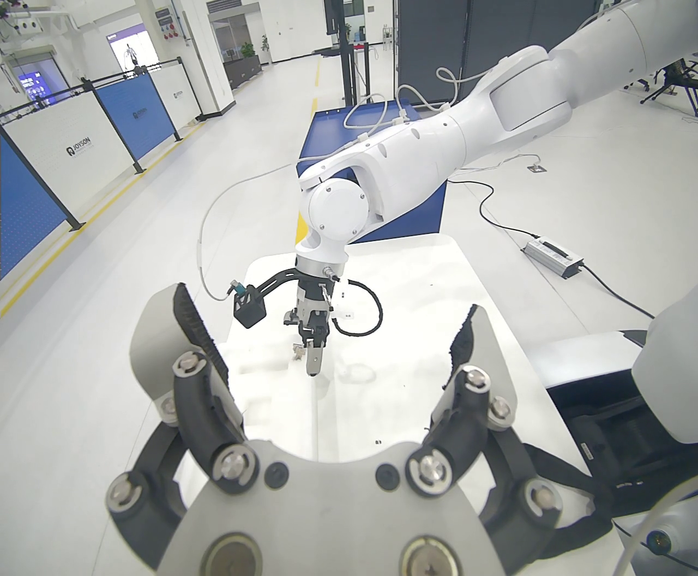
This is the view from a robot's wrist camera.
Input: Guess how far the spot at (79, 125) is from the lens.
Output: 260.6 centimetres
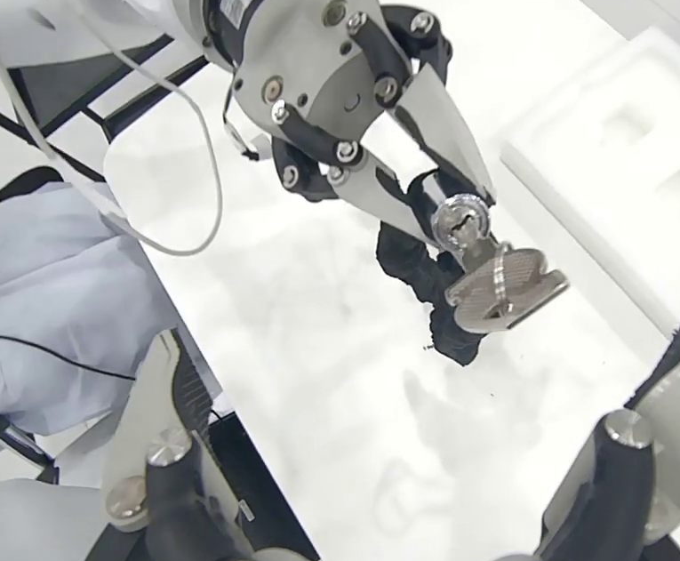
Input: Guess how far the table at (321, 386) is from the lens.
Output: 45.5 centimetres
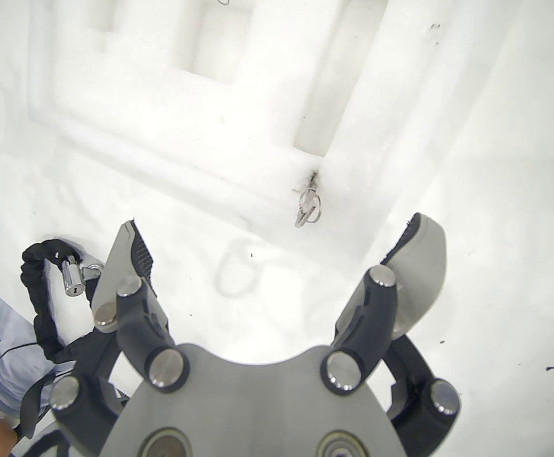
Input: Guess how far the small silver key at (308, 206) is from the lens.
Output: 15.3 centimetres
